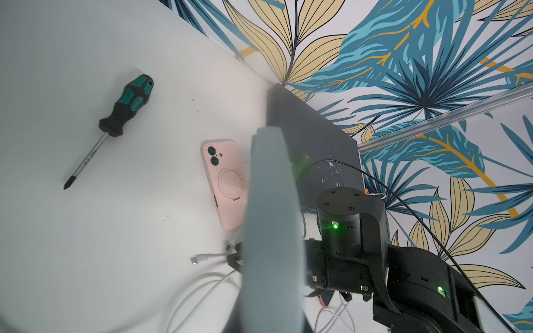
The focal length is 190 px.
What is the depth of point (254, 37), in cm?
43.1
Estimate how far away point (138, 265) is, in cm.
23.3
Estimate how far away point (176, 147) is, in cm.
30.4
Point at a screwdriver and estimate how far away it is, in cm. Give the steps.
Position in the image: (115, 115)
Edge pixels: (63, 188), (149, 76)
Apparent span = sqrt((149 - 63)^2 + (188 - 76)^2) = 141 px
Physical span: about 16.9 cm
Depth = focal length * physical span / apparent span = 190 * 16.9 / 141 = 22.8 cm
